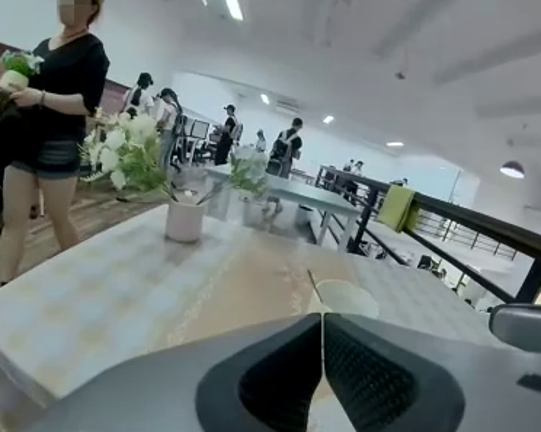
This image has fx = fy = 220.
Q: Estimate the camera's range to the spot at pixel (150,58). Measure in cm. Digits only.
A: 229.1
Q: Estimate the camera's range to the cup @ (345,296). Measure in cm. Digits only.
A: 22.0
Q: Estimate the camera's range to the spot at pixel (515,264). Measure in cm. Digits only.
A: 312.7
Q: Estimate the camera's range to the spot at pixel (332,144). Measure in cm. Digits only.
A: 374.4
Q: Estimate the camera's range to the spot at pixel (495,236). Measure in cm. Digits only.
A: 36.8
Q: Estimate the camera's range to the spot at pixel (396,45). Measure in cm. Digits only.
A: 195.2
